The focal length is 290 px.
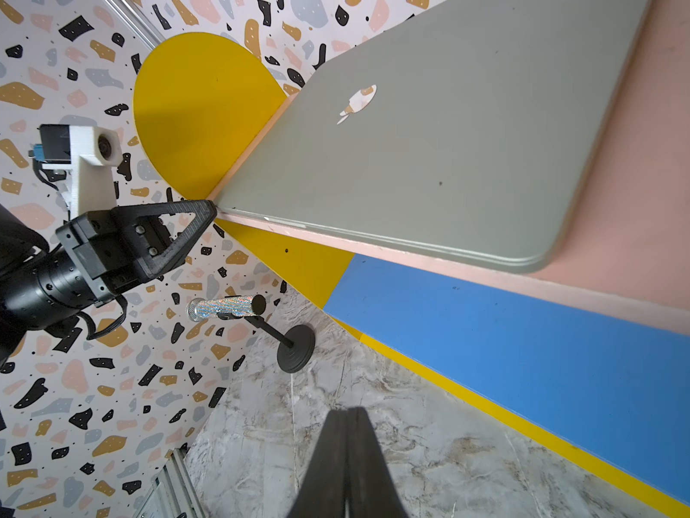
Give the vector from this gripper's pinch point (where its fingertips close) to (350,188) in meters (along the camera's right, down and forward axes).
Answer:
(0.002, -0.087, 0.069)

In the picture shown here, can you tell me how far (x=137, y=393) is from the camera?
0.721m

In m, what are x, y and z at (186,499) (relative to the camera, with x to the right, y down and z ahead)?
(-0.361, 0.512, 0.669)

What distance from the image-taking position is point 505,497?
368 mm

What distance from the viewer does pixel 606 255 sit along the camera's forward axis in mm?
83

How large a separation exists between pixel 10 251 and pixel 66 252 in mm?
39

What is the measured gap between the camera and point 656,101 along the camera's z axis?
93 mm

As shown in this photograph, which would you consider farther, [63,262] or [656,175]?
[63,262]

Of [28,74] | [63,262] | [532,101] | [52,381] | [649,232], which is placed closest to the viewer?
[649,232]

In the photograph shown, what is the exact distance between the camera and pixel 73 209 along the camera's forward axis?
0.811ft

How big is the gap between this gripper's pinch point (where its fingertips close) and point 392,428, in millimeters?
461

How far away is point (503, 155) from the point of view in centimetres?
11.3

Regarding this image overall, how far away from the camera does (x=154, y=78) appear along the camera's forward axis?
322mm

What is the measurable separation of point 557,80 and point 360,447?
0.148 meters

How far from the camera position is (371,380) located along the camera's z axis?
22.22 inches

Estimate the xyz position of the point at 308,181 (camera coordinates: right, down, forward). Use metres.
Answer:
(-0.025, -0.049, 0.198)

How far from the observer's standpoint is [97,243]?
23.4 centimetres

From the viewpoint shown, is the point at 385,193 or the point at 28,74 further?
the point at 28,74

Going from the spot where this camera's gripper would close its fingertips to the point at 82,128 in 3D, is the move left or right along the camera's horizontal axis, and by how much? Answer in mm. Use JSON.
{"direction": "left", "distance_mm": 219}

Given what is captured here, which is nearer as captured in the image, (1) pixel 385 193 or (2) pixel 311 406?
(1) pixel 385 193

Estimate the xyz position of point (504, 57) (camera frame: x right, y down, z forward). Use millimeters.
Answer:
(81, -96, 146)

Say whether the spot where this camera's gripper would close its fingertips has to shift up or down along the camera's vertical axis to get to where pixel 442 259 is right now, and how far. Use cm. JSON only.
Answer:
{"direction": "up", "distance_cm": 5.0}

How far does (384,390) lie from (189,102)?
515 mm

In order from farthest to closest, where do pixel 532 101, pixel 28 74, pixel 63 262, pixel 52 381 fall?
pixel 52 381
pixel 28 74
pixel 63 262
pixel 532 101

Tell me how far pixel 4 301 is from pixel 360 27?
48.2 centimetres

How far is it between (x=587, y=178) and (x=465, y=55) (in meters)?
0.116

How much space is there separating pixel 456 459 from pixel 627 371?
0.255 meters
